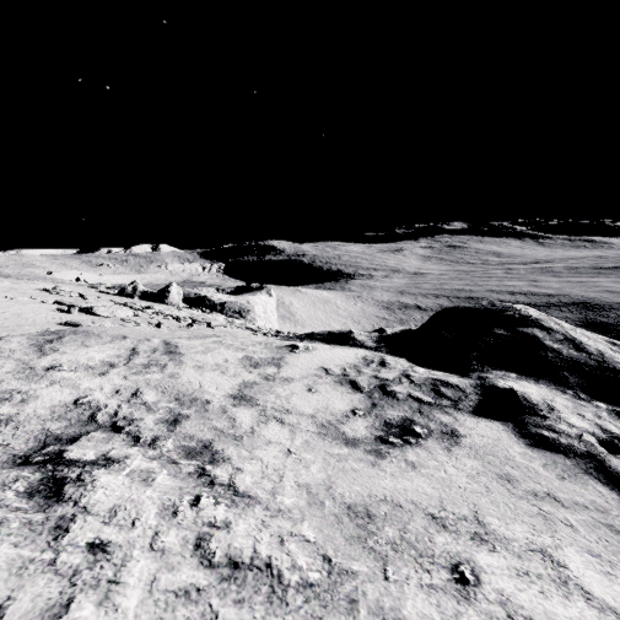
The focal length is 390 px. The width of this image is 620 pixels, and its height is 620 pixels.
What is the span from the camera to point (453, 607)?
367 cm

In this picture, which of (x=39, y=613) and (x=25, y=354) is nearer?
(x=39, y=613)

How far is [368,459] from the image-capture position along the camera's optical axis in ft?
19.4

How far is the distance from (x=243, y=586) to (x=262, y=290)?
63.0m

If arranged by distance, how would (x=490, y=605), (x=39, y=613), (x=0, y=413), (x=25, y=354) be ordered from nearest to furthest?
(x=39, y=613) < (x=490, y=605) < (x=0, y=413) < (x=25, y=354)

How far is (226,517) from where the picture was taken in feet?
13.8

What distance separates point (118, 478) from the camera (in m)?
4.49

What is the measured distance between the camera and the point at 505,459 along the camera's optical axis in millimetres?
6353

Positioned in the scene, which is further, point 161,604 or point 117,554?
point 117,554

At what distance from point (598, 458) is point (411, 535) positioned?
4.15 m

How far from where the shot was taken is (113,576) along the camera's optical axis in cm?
328

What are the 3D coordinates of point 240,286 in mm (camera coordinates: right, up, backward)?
(-12462, 4198, -69665)

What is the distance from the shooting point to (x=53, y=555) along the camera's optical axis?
11.0ft

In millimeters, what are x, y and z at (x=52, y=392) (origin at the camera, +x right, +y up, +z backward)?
(-4360, -1381, -6739)

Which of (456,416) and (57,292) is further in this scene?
(57,292)

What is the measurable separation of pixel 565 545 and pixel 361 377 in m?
4.58

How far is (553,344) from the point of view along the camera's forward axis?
34.1 ft

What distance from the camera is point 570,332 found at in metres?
11.3

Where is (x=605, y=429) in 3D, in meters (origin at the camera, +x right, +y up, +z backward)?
(5.46, -2.18, -7.49)

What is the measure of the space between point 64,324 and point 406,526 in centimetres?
1620

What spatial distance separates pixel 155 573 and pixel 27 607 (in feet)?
2.86

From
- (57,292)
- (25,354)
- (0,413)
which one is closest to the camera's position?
(0,413)

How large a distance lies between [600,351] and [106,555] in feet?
38.2
